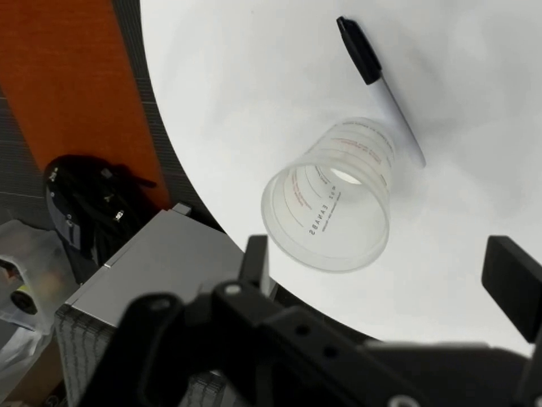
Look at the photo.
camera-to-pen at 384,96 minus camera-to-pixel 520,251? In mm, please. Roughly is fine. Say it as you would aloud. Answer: one hundred ninety-four millimetres
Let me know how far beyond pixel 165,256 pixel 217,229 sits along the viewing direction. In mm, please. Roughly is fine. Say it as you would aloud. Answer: two hundred nine millimetres
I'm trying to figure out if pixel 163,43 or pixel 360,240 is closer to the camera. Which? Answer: pixel 360,240
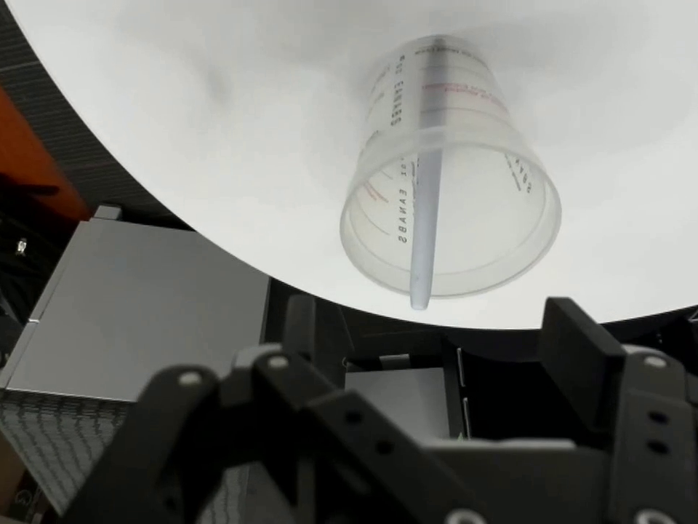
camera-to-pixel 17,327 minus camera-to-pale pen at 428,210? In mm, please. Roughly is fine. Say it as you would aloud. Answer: one thousand five hundred forty-eight millimetres
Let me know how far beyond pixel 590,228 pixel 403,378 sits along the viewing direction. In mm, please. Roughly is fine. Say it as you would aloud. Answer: one thousand four hundred seven millimetres
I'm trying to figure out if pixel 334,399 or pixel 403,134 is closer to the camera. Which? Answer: pixel 334,399
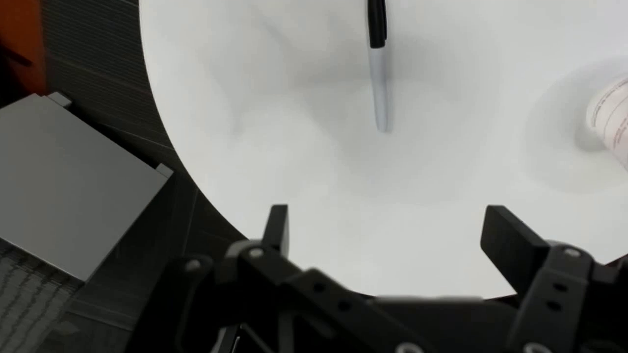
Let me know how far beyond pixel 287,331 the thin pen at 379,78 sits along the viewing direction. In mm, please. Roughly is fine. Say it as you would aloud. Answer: two hundred forty-eight millimetres
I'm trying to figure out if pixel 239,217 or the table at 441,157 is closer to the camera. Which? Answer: the table at 441,157
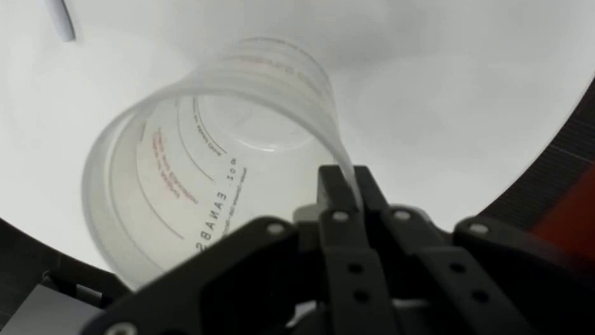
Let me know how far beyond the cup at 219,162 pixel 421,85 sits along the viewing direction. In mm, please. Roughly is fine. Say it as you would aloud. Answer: eighty millimetres
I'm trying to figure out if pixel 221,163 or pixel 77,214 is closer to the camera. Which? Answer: pixel 221,163
